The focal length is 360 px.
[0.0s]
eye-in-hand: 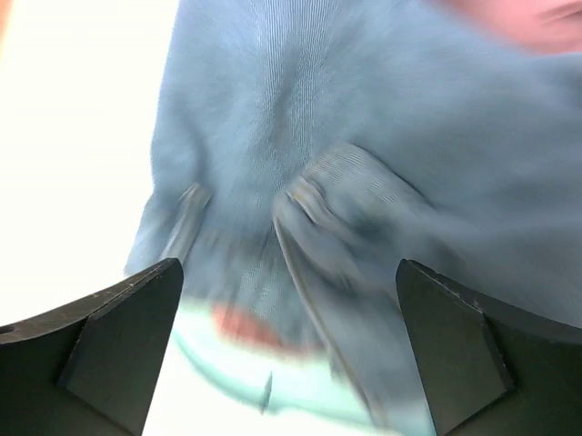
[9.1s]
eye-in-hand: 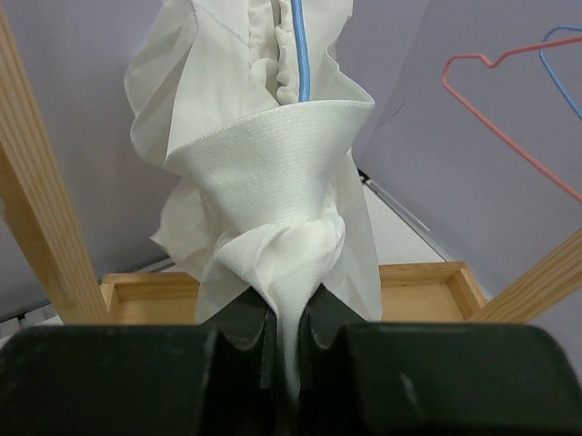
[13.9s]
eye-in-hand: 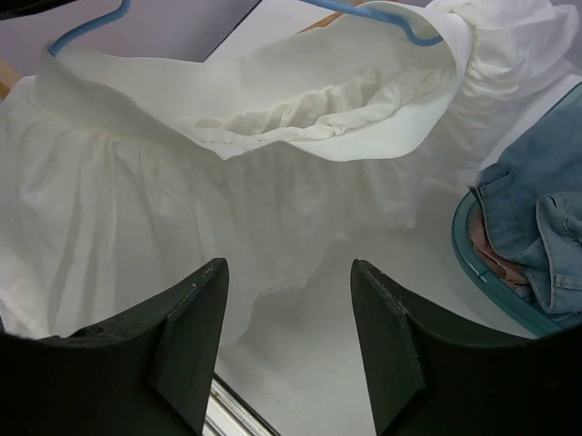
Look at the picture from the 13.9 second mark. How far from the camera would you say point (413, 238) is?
517 mm
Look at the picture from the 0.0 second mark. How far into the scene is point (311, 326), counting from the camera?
202 mm
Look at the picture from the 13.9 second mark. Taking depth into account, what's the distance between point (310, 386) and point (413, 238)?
250 mm
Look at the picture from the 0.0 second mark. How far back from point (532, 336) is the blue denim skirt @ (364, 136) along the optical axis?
113 mm
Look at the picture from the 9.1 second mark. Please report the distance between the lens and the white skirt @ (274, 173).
114 mm
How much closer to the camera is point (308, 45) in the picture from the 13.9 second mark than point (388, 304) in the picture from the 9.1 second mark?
360 mm
